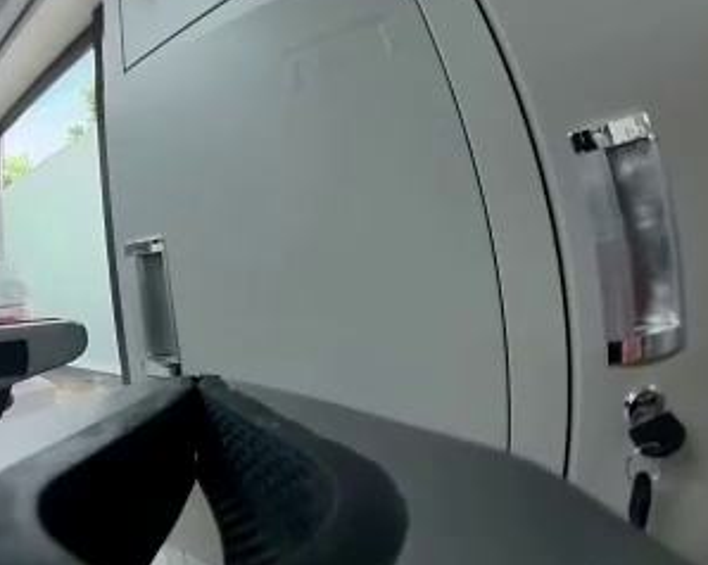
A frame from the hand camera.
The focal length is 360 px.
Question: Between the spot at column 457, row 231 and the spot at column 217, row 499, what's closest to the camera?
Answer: spot at column 217, row 499

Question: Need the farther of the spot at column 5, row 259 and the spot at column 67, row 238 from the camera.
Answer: spot at column 5, row 259

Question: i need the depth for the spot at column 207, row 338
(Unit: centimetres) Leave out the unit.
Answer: 23.9

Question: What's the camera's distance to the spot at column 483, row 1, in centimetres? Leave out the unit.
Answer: 16.8

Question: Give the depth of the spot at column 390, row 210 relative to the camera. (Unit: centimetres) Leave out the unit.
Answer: 19.8

